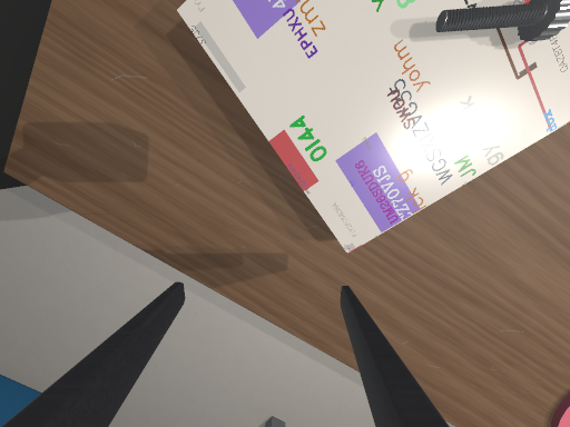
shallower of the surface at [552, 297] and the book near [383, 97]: book near [383, 97]
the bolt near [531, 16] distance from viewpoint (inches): 2.9
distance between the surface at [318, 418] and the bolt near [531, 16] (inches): 56.7
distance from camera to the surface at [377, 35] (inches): 3.4
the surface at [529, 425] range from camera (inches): 6.5
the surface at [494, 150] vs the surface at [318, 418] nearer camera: surface at [494, 150]
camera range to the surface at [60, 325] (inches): 38.2
